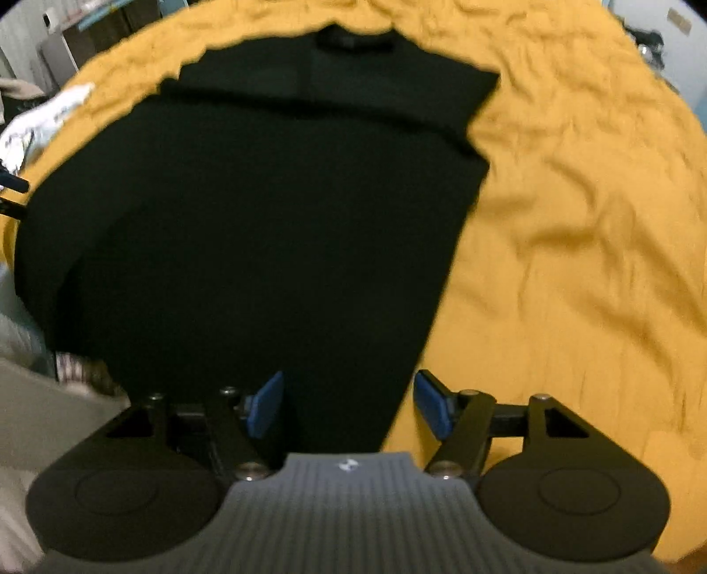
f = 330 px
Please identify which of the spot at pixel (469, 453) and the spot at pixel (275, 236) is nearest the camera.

The spot at pixel (469, 453).

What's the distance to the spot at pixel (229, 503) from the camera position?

1.8 inches.

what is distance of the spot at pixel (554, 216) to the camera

8.9 inches.

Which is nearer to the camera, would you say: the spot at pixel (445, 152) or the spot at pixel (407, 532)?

The spot at pixel (407, 532).

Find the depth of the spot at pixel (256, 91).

13.6 inches.

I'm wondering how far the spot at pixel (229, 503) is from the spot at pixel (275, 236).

7.6 inches.

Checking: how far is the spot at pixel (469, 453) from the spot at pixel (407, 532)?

1.1 inches.

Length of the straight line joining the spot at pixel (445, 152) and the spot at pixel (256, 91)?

10.0 inches.

